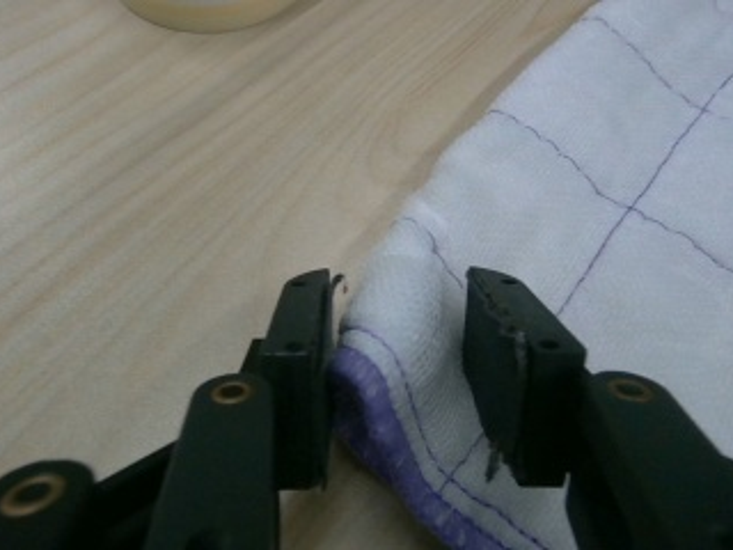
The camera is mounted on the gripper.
In this image, the depth of point x=376, y=425 is roughly 0.08 m.
In this image, the depth of point x=193, y=470 is roughly 0.05 m.
In this image, the depth of point x=193, y=97 is roughly 0.14 m.
In this image, the depth of point x=172, y=44 is roughly 0.15 m.
In this image, the depth of point x=470, y=331 is roughly 0.09 m.
